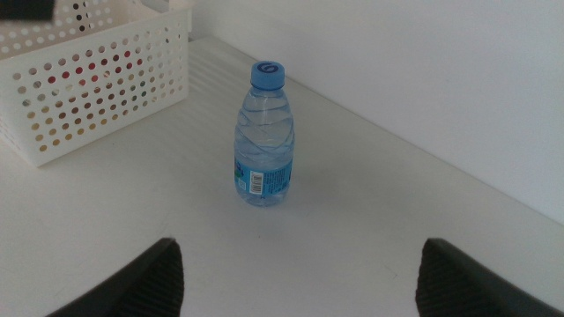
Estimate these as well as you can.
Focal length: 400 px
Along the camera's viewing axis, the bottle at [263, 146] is 40 cm out.
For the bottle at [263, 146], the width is 6 cm.
